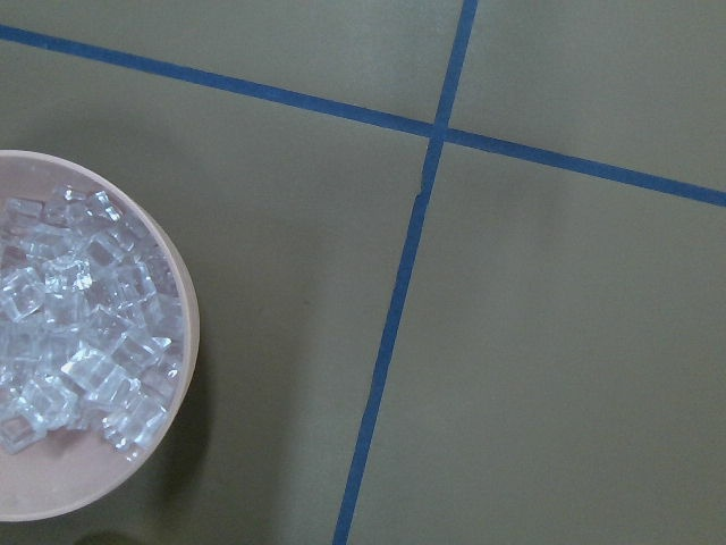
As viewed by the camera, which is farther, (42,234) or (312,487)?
(312,487)

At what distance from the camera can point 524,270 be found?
371 millimetres

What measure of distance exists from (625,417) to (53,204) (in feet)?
1.333

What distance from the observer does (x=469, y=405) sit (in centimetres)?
37.4

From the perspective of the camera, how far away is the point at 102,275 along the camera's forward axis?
32.4cm

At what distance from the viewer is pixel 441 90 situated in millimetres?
370

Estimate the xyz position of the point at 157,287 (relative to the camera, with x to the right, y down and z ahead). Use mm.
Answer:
(-127, 10, 322)

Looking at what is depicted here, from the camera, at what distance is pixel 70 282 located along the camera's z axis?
1.068 feet

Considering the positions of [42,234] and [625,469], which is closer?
[42,234]

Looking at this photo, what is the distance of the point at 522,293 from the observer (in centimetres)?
37.2

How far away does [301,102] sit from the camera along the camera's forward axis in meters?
0.373

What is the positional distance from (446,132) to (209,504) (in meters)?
0.316

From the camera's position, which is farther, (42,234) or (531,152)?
(531,152)

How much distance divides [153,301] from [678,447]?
37.2 centimetres

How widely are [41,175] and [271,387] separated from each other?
19.8 centimetres

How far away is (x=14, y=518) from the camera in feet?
0.928

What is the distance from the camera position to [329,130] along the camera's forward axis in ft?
1.223

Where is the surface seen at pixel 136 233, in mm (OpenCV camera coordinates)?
(-139, -23, 320)

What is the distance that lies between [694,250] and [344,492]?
0.990ft

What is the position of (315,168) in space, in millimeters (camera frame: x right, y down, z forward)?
(-34, -73, 373)

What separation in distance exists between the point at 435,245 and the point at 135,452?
233mm
